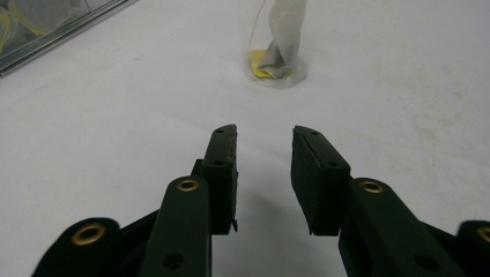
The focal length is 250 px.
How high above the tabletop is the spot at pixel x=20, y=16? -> Approx. 28 mm.
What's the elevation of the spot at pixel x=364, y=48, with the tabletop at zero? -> Approx. 0 mm.
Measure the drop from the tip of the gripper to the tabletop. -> Approx. 23 mm.
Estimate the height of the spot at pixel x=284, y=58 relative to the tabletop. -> Approx. 17 mm.
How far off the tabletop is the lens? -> Approx. 114 mm.
